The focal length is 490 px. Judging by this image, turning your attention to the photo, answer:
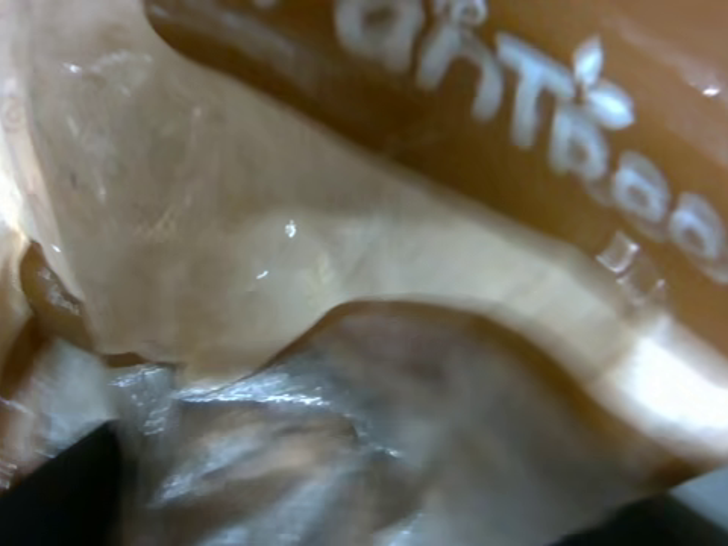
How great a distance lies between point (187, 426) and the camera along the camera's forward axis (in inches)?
3.16

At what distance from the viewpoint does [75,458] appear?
0.216 feet

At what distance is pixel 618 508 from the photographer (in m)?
0.069

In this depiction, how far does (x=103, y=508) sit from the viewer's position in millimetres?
62

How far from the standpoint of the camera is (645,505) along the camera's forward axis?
6.5cm
